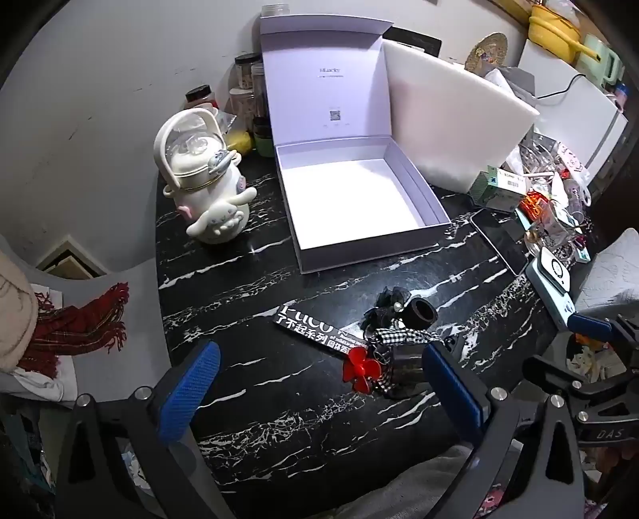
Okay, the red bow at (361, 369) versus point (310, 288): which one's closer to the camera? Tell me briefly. The red bow at (361, 369), I think.
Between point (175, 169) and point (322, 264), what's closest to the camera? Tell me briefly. Point (175, 169), by the look of it.
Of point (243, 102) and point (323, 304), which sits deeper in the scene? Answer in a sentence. Point (243, 102) is further away.
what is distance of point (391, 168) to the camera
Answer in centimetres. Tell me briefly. Close to 44 cm.
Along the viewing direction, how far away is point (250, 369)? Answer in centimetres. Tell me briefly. Somewhere near 27 cm.
